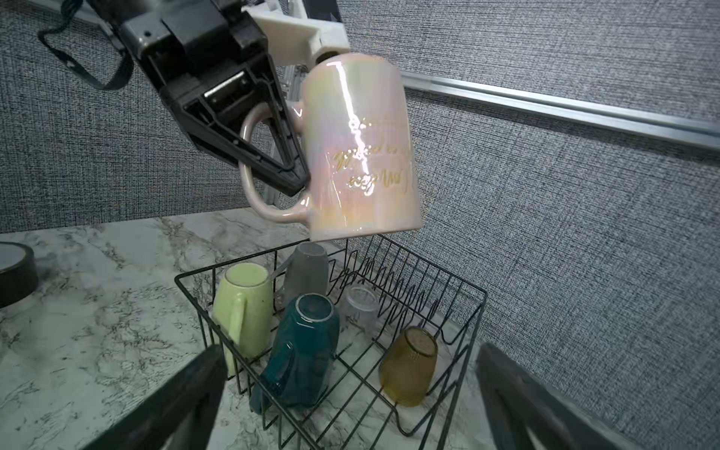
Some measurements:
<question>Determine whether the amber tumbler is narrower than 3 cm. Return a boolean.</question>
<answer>False</answer>
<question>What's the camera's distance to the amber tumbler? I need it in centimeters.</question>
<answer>34.4</answer>
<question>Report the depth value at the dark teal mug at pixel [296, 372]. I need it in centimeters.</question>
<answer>29.8</answer>
